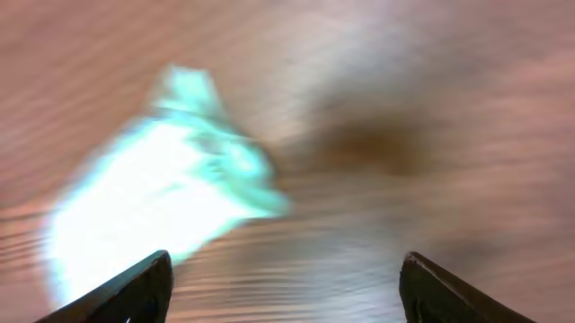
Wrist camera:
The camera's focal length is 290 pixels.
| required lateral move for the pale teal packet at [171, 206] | left |
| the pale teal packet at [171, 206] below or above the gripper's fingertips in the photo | above |
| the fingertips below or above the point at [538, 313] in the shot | above |
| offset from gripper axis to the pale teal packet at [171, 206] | 6.4 cm to the left; 2.1 cm down |
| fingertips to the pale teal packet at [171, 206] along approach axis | 6.6 cm |
